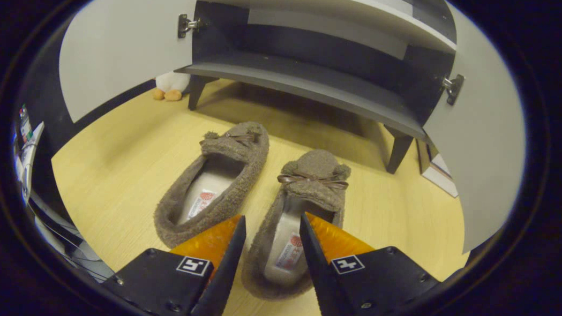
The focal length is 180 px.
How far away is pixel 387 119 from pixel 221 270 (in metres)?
0.329

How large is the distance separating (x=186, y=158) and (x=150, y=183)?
0.091 meters

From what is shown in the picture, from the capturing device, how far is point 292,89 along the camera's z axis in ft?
0.872

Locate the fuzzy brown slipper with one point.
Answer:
[293, 226]

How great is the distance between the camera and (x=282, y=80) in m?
0.276

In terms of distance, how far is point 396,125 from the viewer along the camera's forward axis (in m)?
0.265

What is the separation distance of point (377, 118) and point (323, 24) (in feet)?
1.470

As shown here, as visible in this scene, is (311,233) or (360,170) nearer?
(311,233)

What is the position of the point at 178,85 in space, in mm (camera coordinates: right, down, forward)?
(-300, -241, 399)

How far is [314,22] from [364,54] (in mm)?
217

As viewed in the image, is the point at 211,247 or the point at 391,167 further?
the point at 391,167

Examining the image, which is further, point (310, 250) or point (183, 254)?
point (310, 250)

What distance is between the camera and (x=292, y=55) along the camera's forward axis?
0.506m

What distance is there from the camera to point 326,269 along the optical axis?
0.234 ft

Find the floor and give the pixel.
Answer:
[128,166]

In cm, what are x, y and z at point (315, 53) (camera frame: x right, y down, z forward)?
(12.8, -40.8, 49.1)

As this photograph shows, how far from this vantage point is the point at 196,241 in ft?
0.307

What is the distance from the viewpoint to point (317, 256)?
85 millimetres

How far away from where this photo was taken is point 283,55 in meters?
0.514
